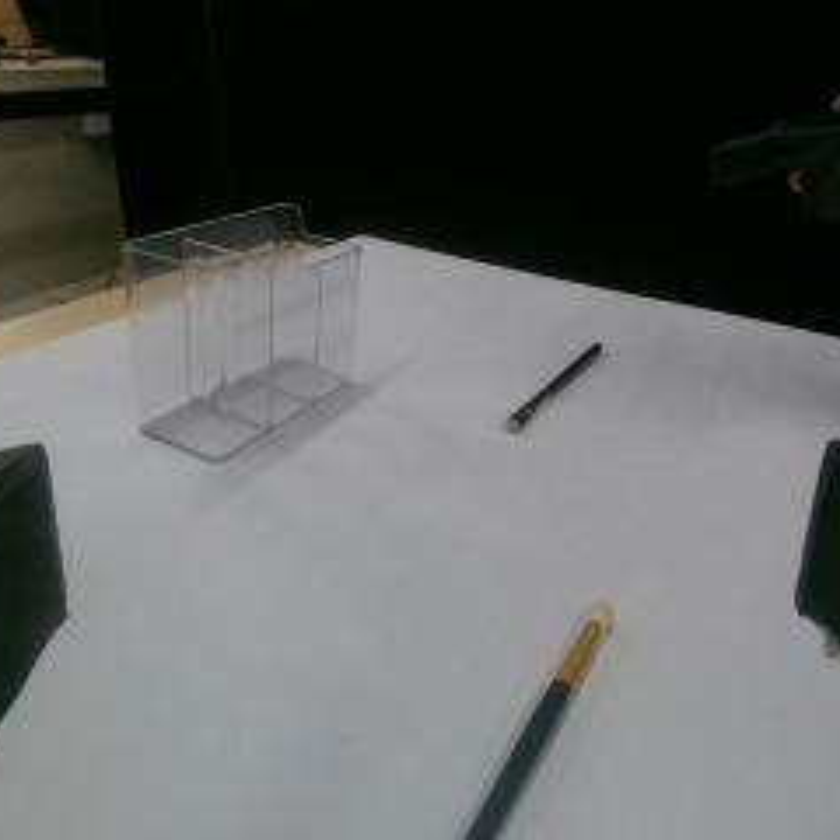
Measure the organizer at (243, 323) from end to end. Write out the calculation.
Real size ≈ 13.1 cm
Edges: (238, 214), (254, 444)
Size in pixels = √((254 − 238)² + (444 − 214)²) = 231 px
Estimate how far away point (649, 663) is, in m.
0.28
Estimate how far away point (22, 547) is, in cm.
8.6
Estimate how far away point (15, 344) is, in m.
0.55
